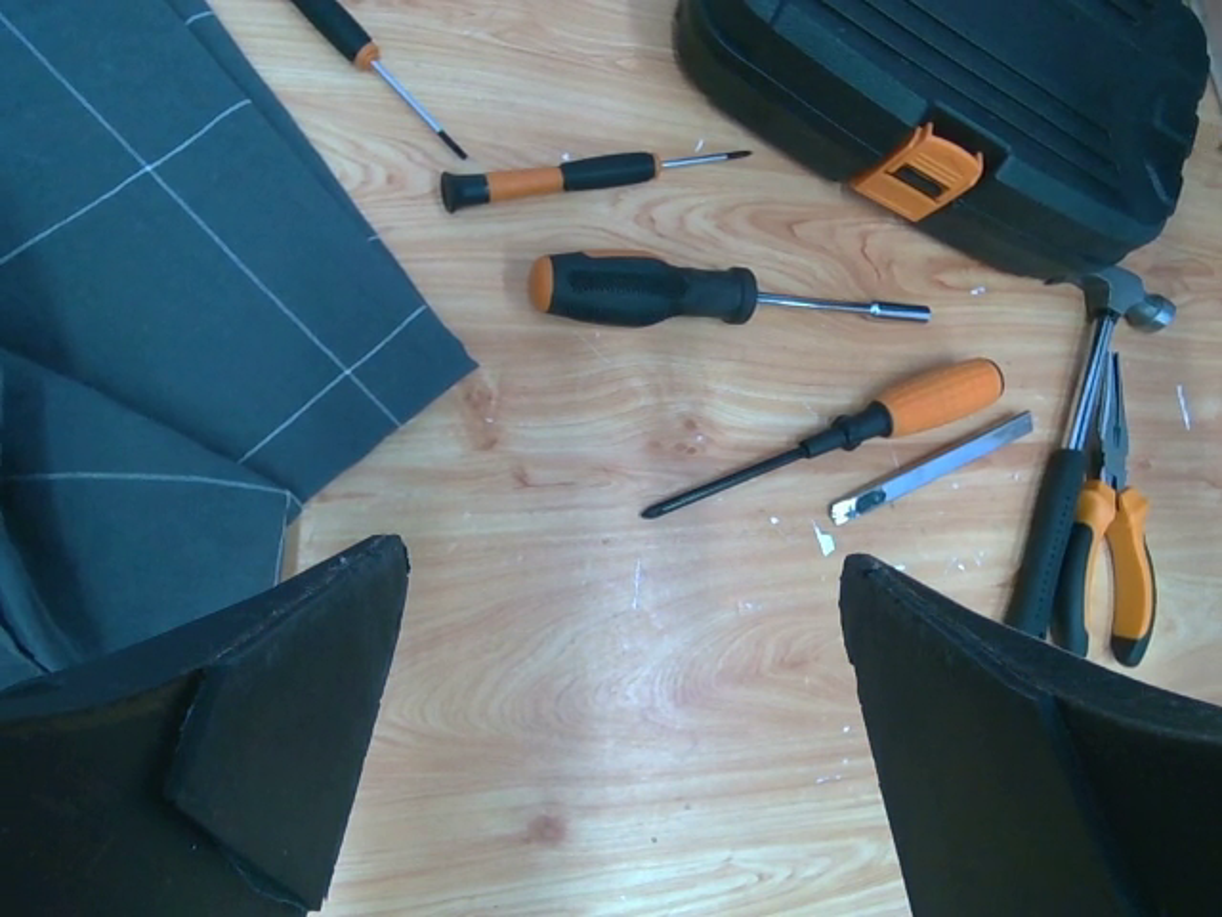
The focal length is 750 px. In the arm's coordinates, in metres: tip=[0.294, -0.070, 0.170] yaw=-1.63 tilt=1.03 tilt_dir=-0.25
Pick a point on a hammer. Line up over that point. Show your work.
Hammer: at (1114, 291)
Where the gripper would land: (503, 556)
Offset right in the picture ~ 0.314 m
Offset up in the picture ~ 0.148 m
Picture right, in the arm's axes = (cos(yaw), sin(yaw)) = (cos(-1.63), sin(-1.63)) = (-0.059, -0.998)
Picture up, in the arm's axes = (-sin(yaw), cos(yaw)) = (0.998, -0.059)
Move = offset right * picture right + offset up * picture up = 0.314 * (-0.059, -0.998) + 0.148 * (0.998, -0.059) = (0.129, -0.322) m
Target = tip + move = (0.294, -0.070) + (0.129, -0.322) = (0.423, -0.392) m
Distance to move = sqrt(0.129**2 + (-0.322)**2) = 0.347 m
Lined up already (within 0.02 m)? 0.347 >= 0.02, so no
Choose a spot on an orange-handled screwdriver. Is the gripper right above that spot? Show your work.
Orange-handled screwdriver: at (940, 396)
Where the gripper would land: (503, 556)
Offset right in the picture ~ 0.195 m
Offset up in the picture ~ 0.079 m
Picture right, in the arm's axes = (cos(yaw), sin(yaw)) = (cos(-1.63), sin(-1.63)) = (-0.059, -0.998)
Picture up, in the arm's axes = (-sin(yaw), cos(yaw)) = (0.998, -0.059)
Move = offset right * picture right + offset up * picture up = 0.195 * (-0.059, -0.998) + 0.079 * (0.998, -0.059) = (0.067, -0.199) m
Target = tip + move = (0.294, -0.070) + (0.067, -0.199) = (0.361, -0.269) m
Distance to move = sqrt(0.067**2 + (-0.199)**2) = 0.210 m
Lined up (within 0.02 m)? 0.210 >= 0.02, so no
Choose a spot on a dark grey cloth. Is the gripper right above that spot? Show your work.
Dark grey cloth: at (218, 339)
Where the gripper would land: (503, 556)
Offset right in the picture ~ -0.108 m
Offset up in the picture ~ 0.074 m
Picture right, in the arm's axes = (cos(yaw), sin(yaw)) = (cos(-1.63), sin(-1.63)) = (-0.059, -0.998)
Picture up, in the arm's axes = (-sin(yaw), cos(yaw)) = (0.998, -0.059)
Move = offset right * picture right + offset up * picture up = -0.108 * (-0.059, -0.998) + 0.074 * (0.998, -0.059) = (0.080, 0.103) m
Target = tip + move = (0.294, -0.070) + (0.080, 0.103) = (0.374, 0.033) m
Distance to move = sqrt(0.080**2 + 0.103**2) = 0.130 m
Lined up (within 0.02 m)? 0.130 >= 0.02, so no
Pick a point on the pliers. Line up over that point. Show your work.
Pliers: at (1114, 511)
Where the gripper would land: (503, 556)
Offset right in the picture ~ 0.309 m
Offset up in the picture ~ 0.030 m
Picture right, in the arm's axes = (cos(yaw), sin(yaw)) = (cos(-1.63), sin(-1.63)) = (-0.059, -0.998)
Picture up, in the arm's axes = (-sin(yaw), cos(yaw)) = (0.998, -0.059)
Move = offset right * picture right + offset up * picture up = 0.309 * (-0.059, -0.998) + 0.030 * (0.998, -0.059) = (0.012, -0.310) m
Target = tip + move = (0.294, -0.070) + (0.012, -0.310) = (0.306, -0.380) m
Distance to move = sqrt(0.012**2 + (-0.310)**2) = 0.310 m
Lined up already (within 0.02 m)? 0.310 >= 0.02, so no
